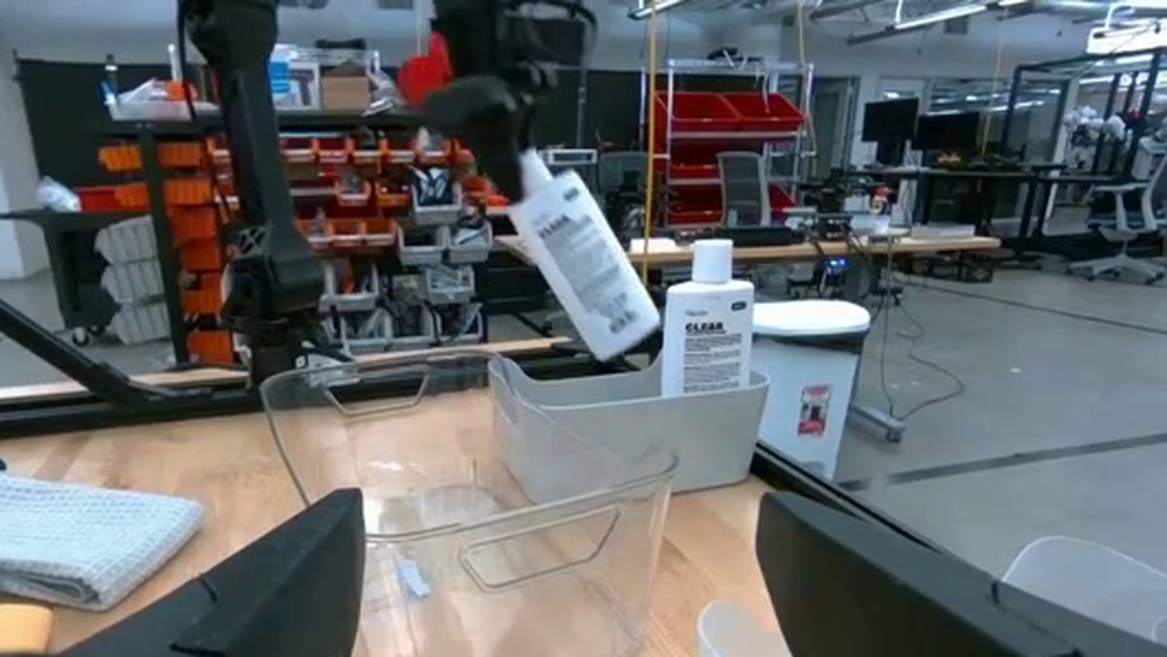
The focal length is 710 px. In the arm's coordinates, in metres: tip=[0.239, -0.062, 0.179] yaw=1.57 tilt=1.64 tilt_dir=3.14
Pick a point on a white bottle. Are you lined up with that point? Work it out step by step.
White bottle: pixel (708, 328)
Where the gripper would land if it went straight down: below the image
Error right in the image ~ 0.139 m
Error up in the image ~ 0.412 m
Image right, in the arm's axes = (cos(yaw), sin(yaw)) = (cos(1.57), sin(1.57)) = (0.001, 1.000)
Image up, in the arm's axes = (-sin(yaw), cos(yaw)) = (-1.000, 0.001)
Move = error right * image right + error up * image up = 0.139 * (0.001, 1.000) + 0.412 * (-1.000, 0.001) = (-0.412, 0.139) m
New position = tip + move = (0.239, -0.062) + (-0.412, 0.139) = (-0.173, 0.077) m
Length of the move = sqrt((-0.412)**2 + 0.139**2) = 0.435 m
Lined up (within 0.02 m)? 0.435 >= 0.02, so no
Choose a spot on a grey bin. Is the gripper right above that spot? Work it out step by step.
Grey bin: pixel (612, 407)
Where the gripper would land if it went straight down: below the image
Error right in the image ~ 0.065 m
Error up in the image ~ 0.380 m
Image right, in the arm's axes = (cos(yaw), sin(yaw)) = (cos(1.57), sin(1.57)) = (0.001, 1.000)
Image up, in the arm's axes = (-sin(yaw), cos(yaw)) = (-1.000, 0.001)
Move = error right * image right + error up * image up = 0.065 * (0.001, 1.000) + 0.380 * (-1.000, 0.001) = (-0.380, 0.065) m
New position = tip + move = (0.239, -0.062) + (-0.380, 0.065) = (-0.141, 0.003) m
Length of the move = sqrt((-0.380)**2 + 0.065**2) = 0.386 m
Lined up (within 0.02 m)? 0.386 >= 0.02, so no
